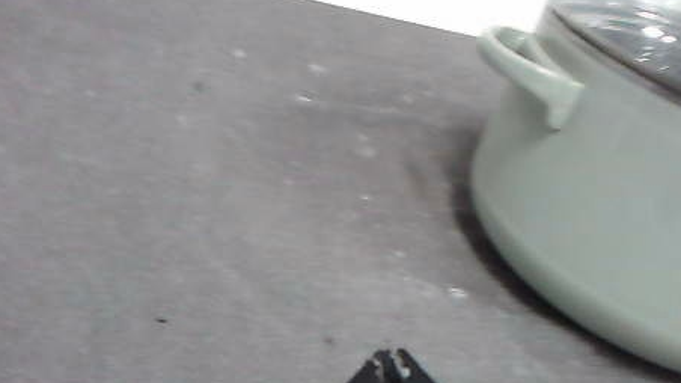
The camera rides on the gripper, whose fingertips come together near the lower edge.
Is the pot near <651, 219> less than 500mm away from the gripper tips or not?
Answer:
Yes
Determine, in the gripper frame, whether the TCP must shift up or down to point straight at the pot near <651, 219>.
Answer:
Down
